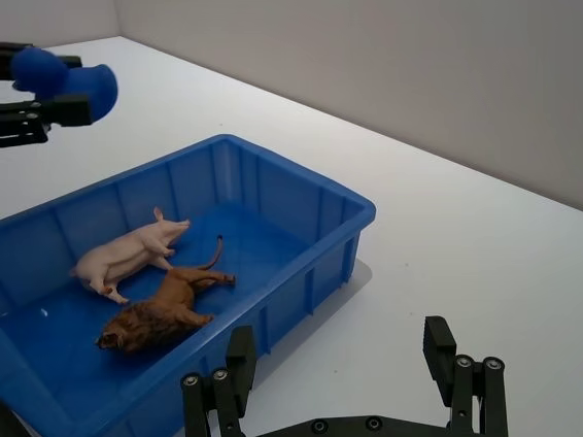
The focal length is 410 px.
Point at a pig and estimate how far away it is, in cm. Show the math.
Location: (129, 254)
Edge pixels: (90, 290), (177, 222)
Span in the image = √((177 − 90)² + (290 − 222)²) = 110 px
Physical span ≈ 8.4 cm
Distance from the camera = focal length × physical span ÷ span in the image = 410 × 8.4 ÷ 110 = 31.3 cm
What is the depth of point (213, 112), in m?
0.585
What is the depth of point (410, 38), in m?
0.498
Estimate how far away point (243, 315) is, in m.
0.224
